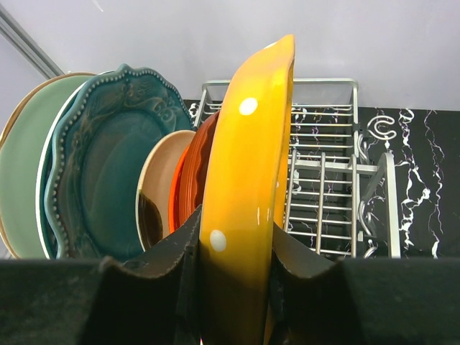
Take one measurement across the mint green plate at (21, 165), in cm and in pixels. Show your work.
Actual size ≈ 12.9 cm
Edge pixels: (8, 250), (54, 77)
Size in the image = √((54 − 8)² + (250 − 77)²) = 179 px
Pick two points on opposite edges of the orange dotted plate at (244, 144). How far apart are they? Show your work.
Actual size ≈ 2.4 cm
Edge pixels: (206, 183), (276, 192)
Size in the image = √((276 − 206)² + (192 − 183)²) = 71 px
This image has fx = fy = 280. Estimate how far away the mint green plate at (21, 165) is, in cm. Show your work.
Distance = focal length × actual size ÷ size in the image = 280 × 12.9 ÷ 179 = 20.2 cm
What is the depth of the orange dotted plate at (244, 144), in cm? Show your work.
Distance = focal length × actual size ÷ size in the image = 280 × 2.4 ÷ 71 = 9.5 cm
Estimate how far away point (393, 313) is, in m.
0.033
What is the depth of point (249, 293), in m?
0.090
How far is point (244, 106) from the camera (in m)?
0.097
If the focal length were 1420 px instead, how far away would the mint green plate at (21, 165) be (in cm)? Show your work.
Distance = focal length × actual size ÷ size in the image = 1420 × 12.9 ÷ 179 = 102.3 cm
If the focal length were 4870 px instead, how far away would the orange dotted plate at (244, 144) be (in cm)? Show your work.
Distance = focal length × actual size ÷ size in the image = 4870 × 2.4 ÷ 71 = 164.6 cm
